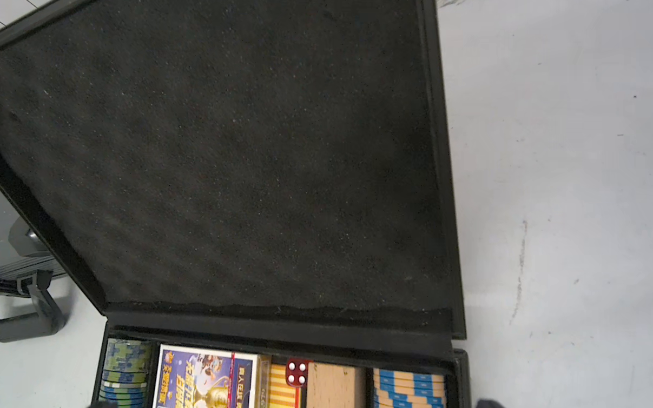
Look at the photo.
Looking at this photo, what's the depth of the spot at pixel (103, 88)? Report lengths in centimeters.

18.1 cm from the camera.

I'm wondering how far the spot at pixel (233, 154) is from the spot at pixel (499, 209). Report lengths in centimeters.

Somewhere around 17.6 cm.

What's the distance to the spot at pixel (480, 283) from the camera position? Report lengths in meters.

Roughly 0.241 m from the viewpoint.

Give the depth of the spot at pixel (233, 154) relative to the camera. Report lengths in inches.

About 7.3 in from the camera.

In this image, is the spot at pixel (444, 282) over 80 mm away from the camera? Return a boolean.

True

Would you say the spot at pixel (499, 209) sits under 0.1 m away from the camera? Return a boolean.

False

